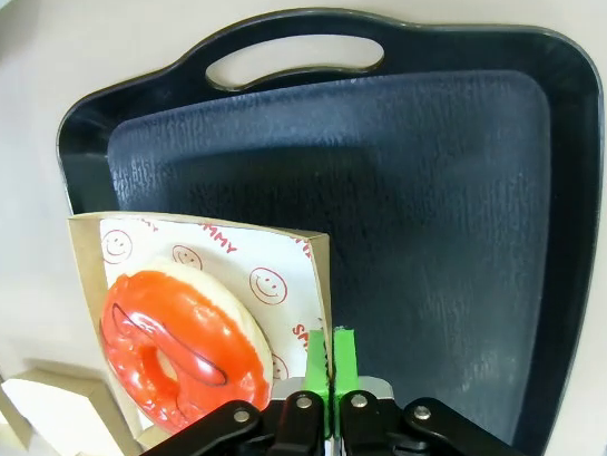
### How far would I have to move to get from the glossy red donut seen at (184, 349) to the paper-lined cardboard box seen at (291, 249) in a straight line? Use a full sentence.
The estimated distance from the paper-lined cardboard box seen at (291, 249) to the glossy red donut seen at (184, 349) is 5.6 cm.

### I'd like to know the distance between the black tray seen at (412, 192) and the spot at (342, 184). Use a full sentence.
The distance of the black tray seen at (412, 192) from the spot at (342, 184) is about 3.6 cm.

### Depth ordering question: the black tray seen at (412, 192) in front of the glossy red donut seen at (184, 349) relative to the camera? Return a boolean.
False

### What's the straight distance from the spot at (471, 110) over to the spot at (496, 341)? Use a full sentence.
The spot at (471, 110) and the spot at (496, 341) sit about 13.5 cm from each other.

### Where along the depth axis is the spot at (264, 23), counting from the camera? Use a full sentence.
By my estimate, the spot at (264, 23) is 15.1 cm from the camera.

